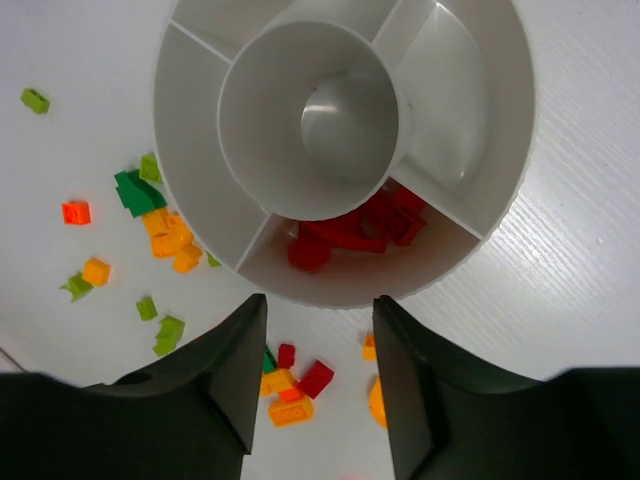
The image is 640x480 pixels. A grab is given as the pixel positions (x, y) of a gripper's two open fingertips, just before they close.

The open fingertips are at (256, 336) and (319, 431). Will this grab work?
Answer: Yes

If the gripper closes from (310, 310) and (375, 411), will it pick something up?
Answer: No

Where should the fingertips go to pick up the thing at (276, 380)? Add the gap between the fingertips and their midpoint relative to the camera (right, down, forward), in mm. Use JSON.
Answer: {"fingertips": [[264, 414], [332, 363]], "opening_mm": 77, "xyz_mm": [-23, 108, 292]}

